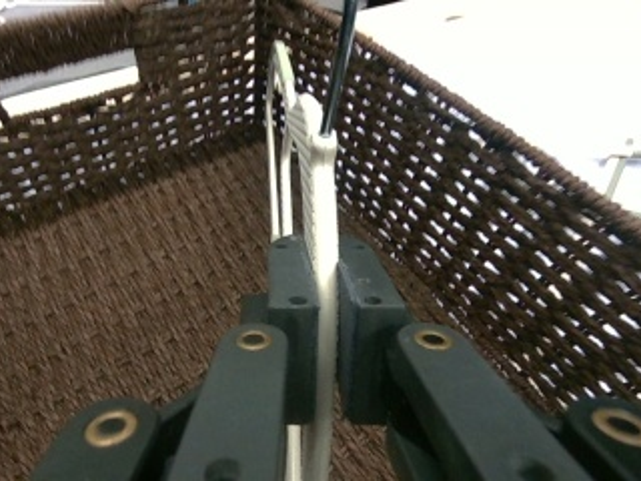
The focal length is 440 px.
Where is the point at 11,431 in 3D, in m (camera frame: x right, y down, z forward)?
(-0.150, 0.093, 0.196)

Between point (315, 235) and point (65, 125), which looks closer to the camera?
point (315, 235)

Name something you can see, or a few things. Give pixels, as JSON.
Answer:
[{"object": "cream plastic hanger", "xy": [317, 189]}]

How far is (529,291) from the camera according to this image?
0.702 feet

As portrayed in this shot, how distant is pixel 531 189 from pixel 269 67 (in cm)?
19.7

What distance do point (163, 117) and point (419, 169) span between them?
0.590 feet

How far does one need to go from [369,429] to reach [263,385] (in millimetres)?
179

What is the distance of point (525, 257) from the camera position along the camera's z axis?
208mm

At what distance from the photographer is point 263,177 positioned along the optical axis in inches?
12.68

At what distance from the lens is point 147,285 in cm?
25.4

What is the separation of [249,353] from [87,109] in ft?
0.836

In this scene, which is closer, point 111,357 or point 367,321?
point 367,321

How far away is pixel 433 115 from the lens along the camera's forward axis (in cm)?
21.6

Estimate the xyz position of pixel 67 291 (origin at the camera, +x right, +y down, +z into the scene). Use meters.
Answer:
(-0.151, 0.030, 0.244)

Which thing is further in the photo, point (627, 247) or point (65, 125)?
point (65, 125)

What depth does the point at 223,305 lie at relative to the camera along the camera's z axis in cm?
25.3

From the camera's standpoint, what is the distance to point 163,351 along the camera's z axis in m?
0.230

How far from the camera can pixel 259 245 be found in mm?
283
